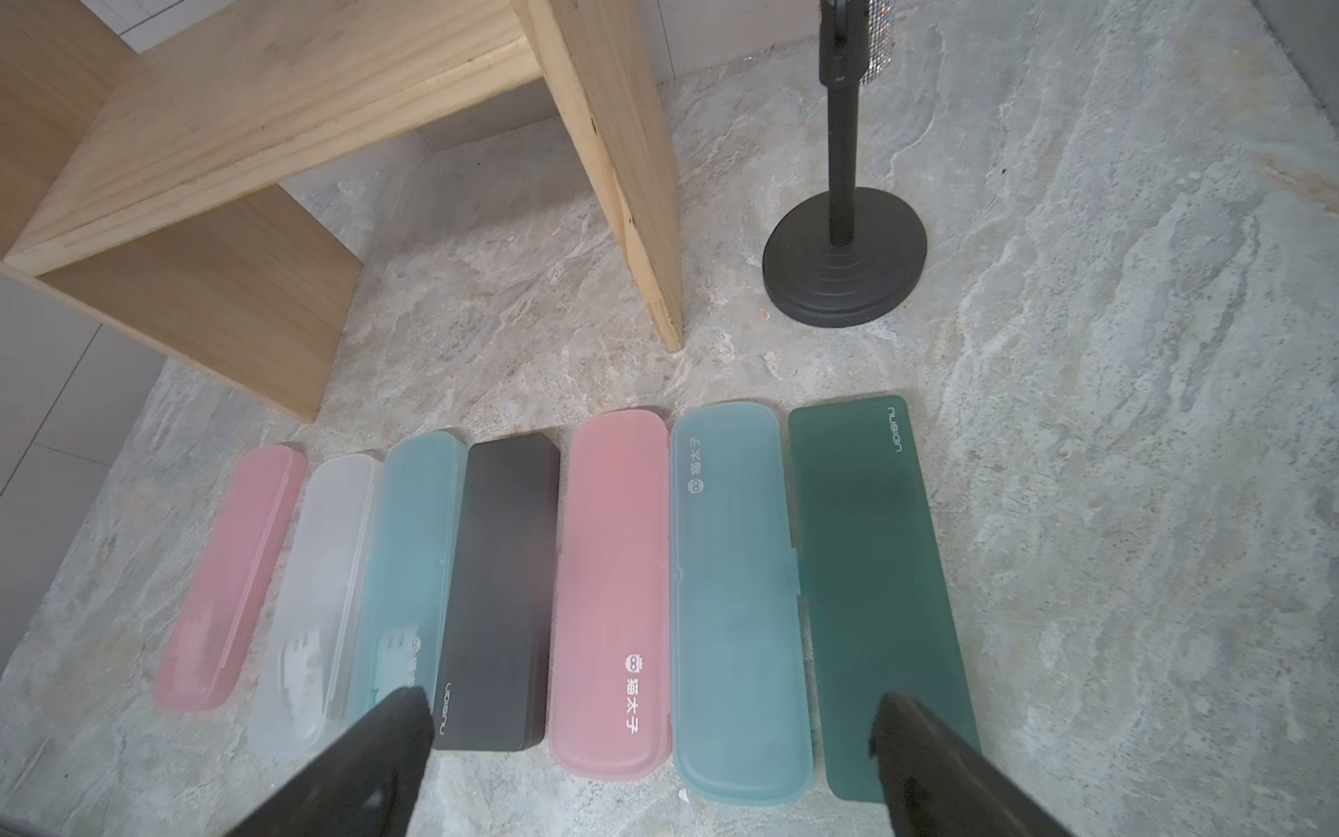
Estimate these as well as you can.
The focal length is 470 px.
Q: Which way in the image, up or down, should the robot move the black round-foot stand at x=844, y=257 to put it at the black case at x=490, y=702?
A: Down
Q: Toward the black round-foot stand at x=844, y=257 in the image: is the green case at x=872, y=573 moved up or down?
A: Up
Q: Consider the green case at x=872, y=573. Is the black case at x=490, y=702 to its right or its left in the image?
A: Left
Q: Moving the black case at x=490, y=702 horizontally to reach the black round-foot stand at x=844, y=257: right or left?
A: Right
